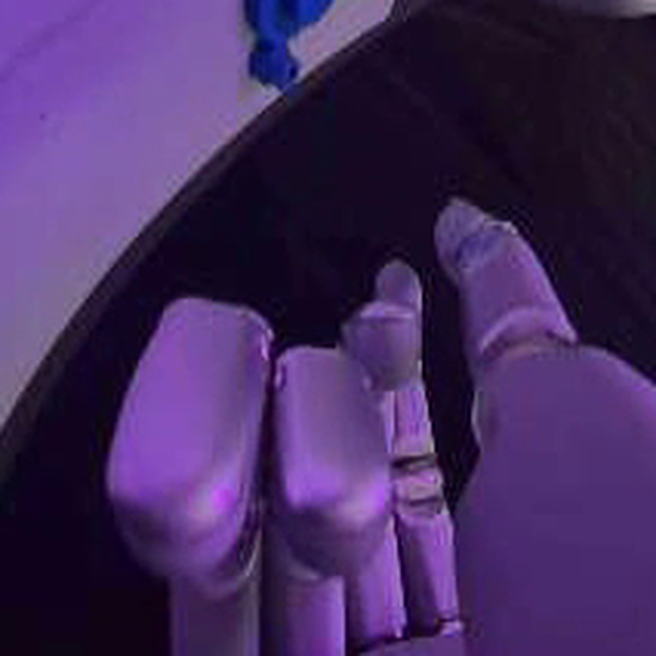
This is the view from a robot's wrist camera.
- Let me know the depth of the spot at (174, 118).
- 19 cm.
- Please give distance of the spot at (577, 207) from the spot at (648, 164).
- 52 cm.
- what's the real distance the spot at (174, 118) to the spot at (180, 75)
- 2 cm.
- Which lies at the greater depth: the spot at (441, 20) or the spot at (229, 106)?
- The spot at (441, 20).
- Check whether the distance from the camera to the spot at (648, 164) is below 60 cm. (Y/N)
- N.
